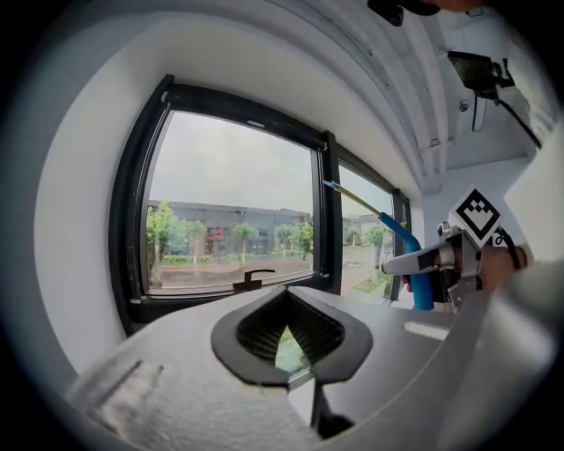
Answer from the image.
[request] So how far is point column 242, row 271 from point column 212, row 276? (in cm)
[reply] 12.8 cm
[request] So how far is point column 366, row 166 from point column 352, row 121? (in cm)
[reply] 60.2 cm
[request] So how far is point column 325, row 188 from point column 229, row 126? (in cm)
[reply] 58.8 cm
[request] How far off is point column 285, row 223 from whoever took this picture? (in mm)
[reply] 678 mm
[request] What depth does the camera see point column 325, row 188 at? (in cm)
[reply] 70.0 cm
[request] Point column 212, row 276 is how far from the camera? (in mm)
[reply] 482 mm
